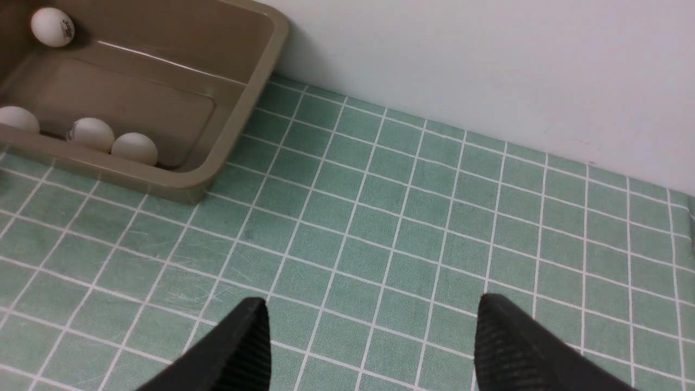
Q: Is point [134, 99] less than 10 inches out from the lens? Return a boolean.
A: false
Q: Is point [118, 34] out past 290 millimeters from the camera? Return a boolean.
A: true
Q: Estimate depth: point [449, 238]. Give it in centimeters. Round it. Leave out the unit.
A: 51
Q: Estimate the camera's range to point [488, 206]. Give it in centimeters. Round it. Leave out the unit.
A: 53
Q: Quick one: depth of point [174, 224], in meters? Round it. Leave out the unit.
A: 0.47
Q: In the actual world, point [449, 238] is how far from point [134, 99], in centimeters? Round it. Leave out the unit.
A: 37
